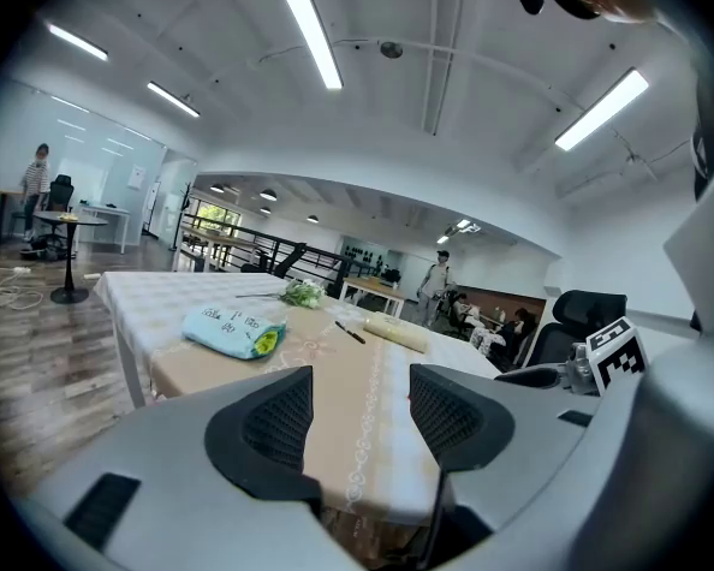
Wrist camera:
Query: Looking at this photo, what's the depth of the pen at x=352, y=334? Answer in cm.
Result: 54.6
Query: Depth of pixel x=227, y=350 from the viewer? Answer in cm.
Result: 27.0
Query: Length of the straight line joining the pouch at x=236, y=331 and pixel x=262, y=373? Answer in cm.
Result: 9.9
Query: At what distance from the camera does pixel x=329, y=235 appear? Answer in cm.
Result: 520.2
